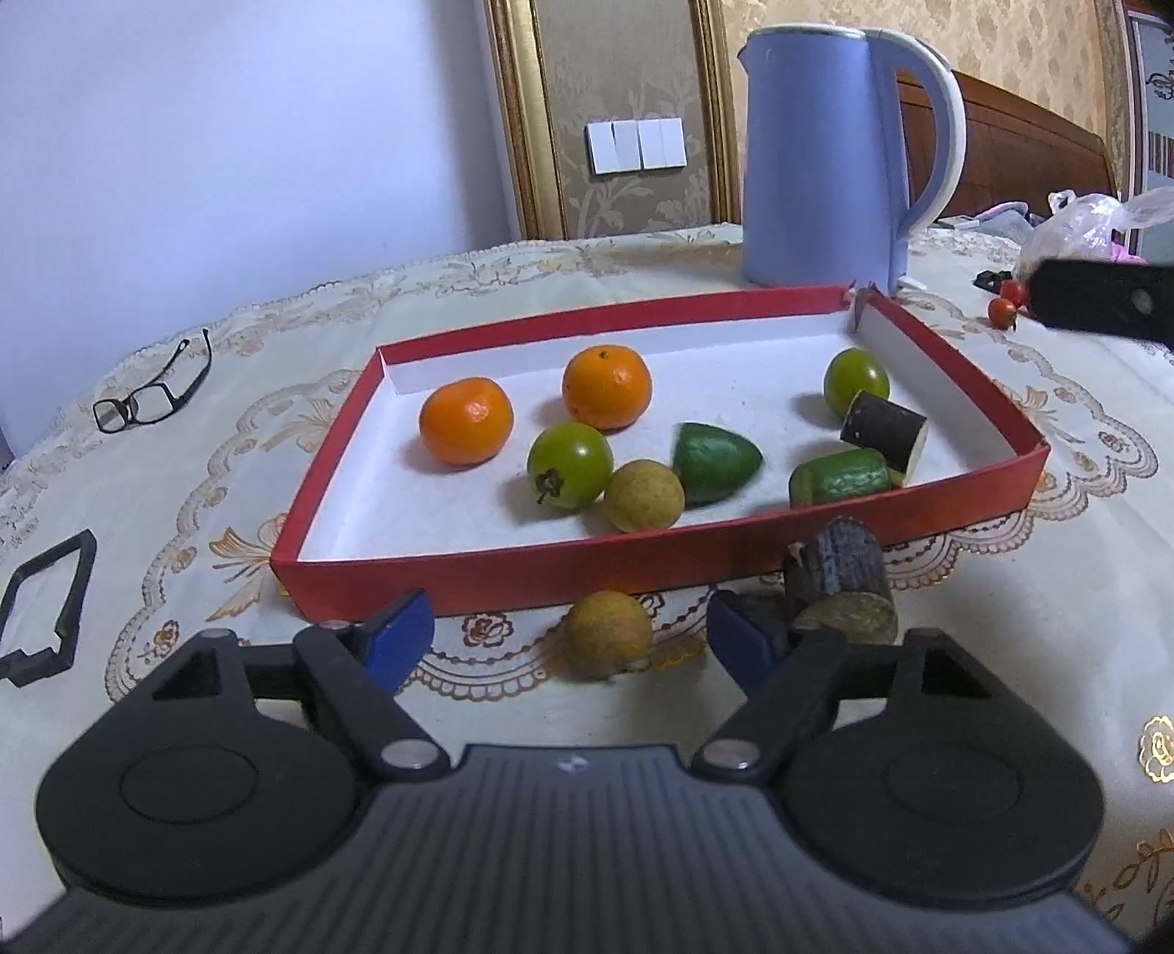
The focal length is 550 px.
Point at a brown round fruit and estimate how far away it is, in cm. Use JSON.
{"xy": [606, 633], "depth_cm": 15.0}
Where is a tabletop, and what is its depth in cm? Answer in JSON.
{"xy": [1028, 588], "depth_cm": 15.1}
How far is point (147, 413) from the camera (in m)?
0.383
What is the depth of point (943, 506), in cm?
16.7
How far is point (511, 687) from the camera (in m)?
0.159
